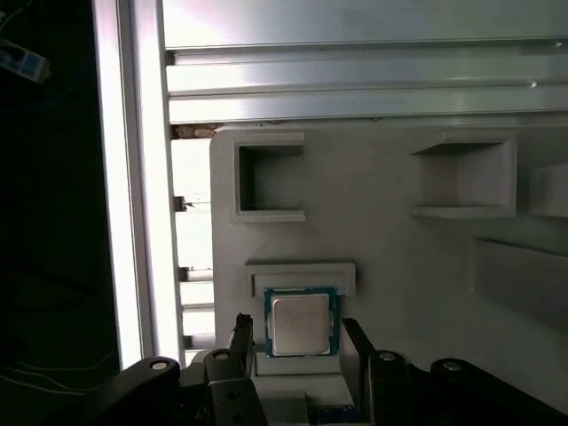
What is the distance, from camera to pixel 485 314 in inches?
7.75

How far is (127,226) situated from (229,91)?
0.094 m

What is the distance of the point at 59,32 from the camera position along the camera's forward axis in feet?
3.213

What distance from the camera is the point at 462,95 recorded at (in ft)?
0.641

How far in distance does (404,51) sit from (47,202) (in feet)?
3.643

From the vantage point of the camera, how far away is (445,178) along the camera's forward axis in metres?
0.190

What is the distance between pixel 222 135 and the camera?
188 millimetres

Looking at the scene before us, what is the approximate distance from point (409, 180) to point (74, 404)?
0.173 metres

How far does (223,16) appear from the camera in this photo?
0.622 ft

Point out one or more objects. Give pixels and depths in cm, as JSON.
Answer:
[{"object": "cpu", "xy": [302, 324], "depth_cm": 18.1}, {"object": "grey fixture plate", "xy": [390, 265], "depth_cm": 19.4}]

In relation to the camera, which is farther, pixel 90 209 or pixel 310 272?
pixel 90 209

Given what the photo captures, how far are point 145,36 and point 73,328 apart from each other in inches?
43.64

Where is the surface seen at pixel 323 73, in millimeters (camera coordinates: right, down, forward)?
(23, -81, 193)

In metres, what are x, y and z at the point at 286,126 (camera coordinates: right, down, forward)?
(0.002, -0.052, 0.196)

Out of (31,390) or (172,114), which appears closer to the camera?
(172,114)

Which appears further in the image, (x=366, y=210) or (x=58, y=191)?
(x=58, y=191)

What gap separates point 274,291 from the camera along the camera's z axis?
183 mm

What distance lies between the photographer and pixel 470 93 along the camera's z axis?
195mm
